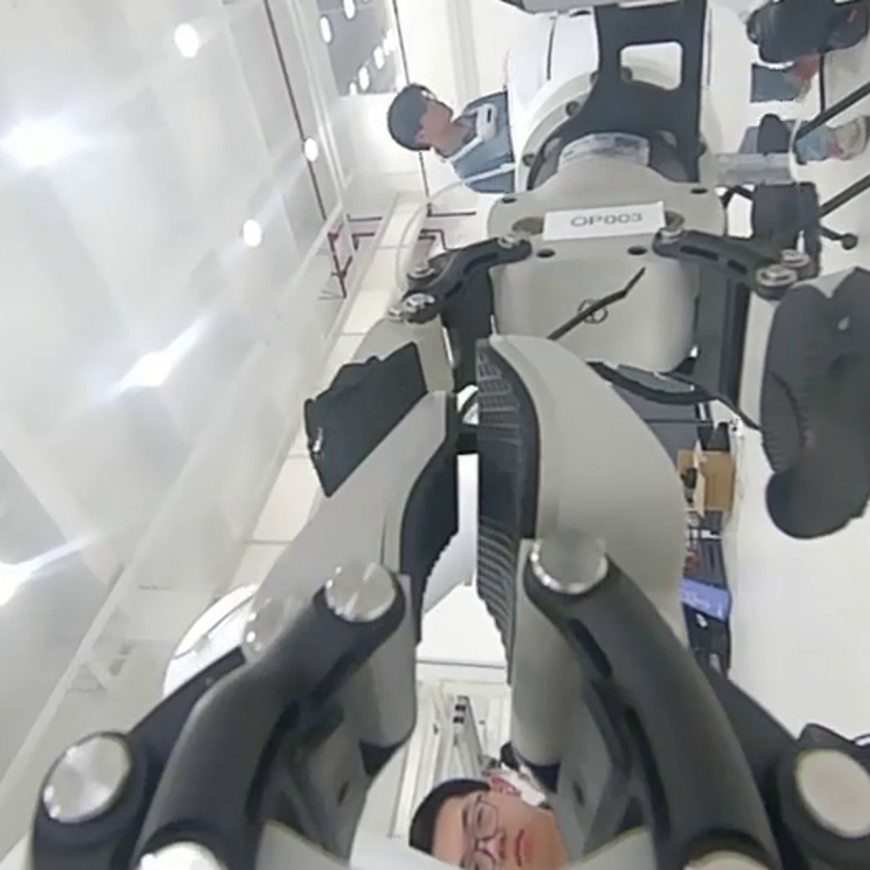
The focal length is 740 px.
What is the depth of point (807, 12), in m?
2.412
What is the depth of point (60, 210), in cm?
434.3
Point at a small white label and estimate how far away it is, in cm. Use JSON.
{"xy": [578, 222], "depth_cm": 22.2}
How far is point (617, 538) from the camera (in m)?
0.093
